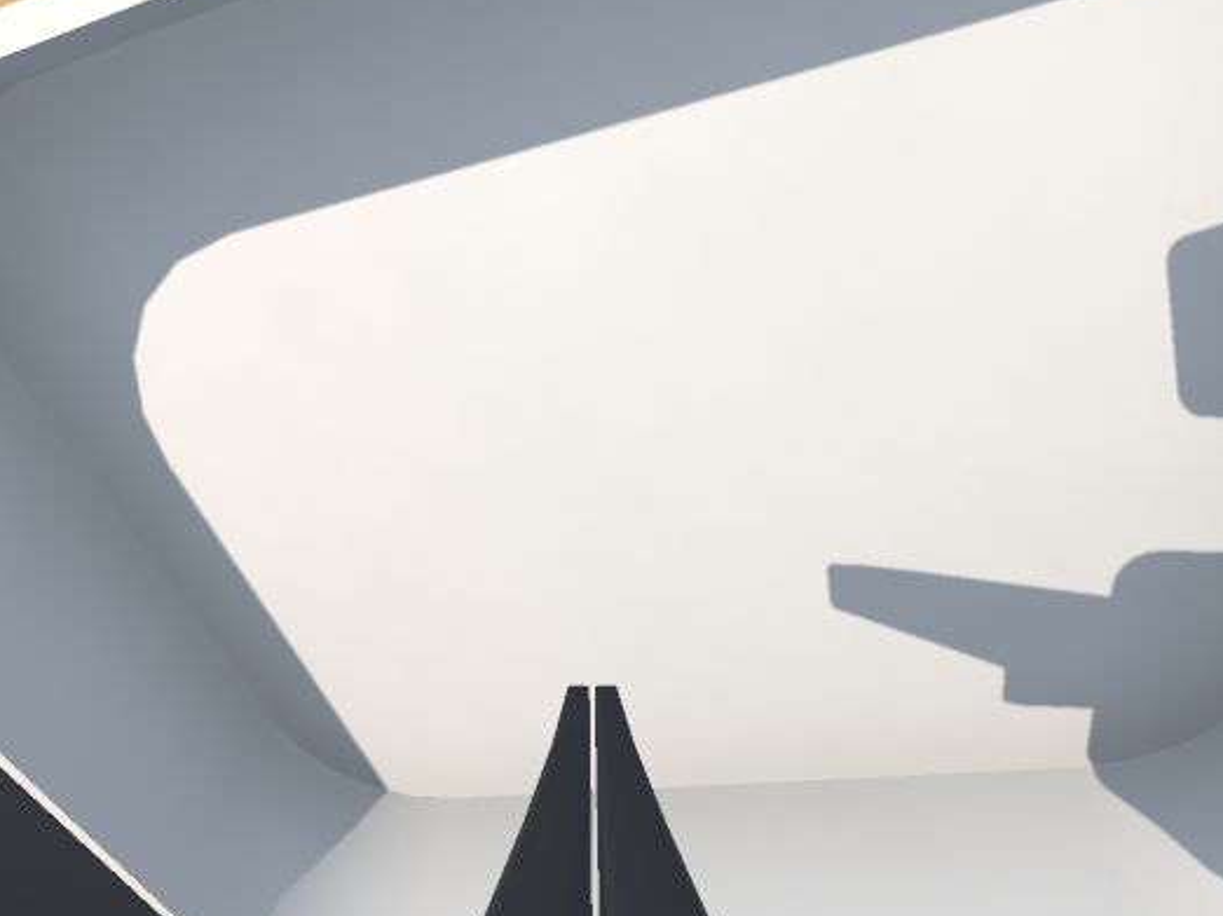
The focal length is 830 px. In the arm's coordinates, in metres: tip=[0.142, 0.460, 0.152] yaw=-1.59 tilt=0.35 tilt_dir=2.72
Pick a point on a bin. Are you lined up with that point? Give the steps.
Bin: at (657, 418)
Spot straight below the gripper: (638, 440)
Offset right in the image ≈ 0.004 m
Offset up in the image ≈ 0.005 m
Image right, in the arm's axes = (cos(yaw), sin(yaw)) = (cos(-1.59), sin(-1.59)) = (-0.019, -1.000)
Image up, in the arm's axes = (-sin(yaw), cos(yaw)) = (1.000, -0.019)
Move = offset right × image right + offset up × image up = 0.004 × (-0.019, -1.000) + 0.005 × (1.000, -0.019) = (0.005, -0.004) m
Target = tip + move = (0.142, 0.460) + (0.005, -0.004) = (0.147, 0.456) m
Distance to move = √(0.005² + (-0.004)²) = 0.006 m
Lined up (within 0.02 m)? 0.006 < 0.02, so yes
